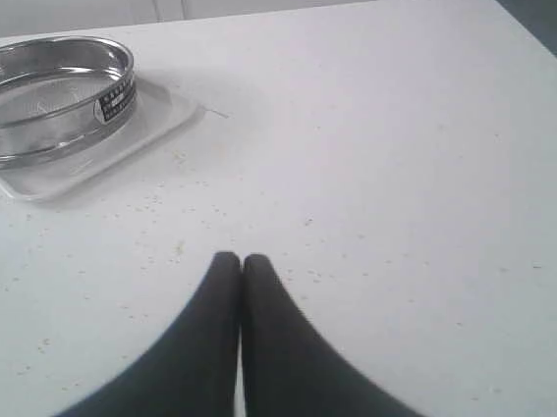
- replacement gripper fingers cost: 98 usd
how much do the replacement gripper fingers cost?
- they cost 98 usd.
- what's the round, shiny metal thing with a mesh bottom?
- it looks like a metal sieve.
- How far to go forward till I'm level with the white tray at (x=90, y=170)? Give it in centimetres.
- ~30.1 centimetres
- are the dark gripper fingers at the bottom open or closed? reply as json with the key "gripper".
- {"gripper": "closed"}
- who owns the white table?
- i can't tell who owns it from a photo.
